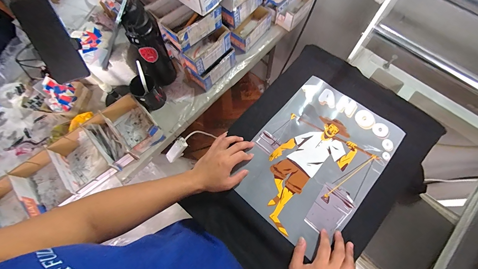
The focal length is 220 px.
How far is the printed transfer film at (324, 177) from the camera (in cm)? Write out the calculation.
Opposite edges: (356, 100), (270, 225)
True size ≈ 37.5 cm
Apparent size = √((356 − 270)² + (225 − 100)²) = 152 px
Depth = focal length × true size / apparent size = 220 × 37.5 / 152 = 54.3 cm
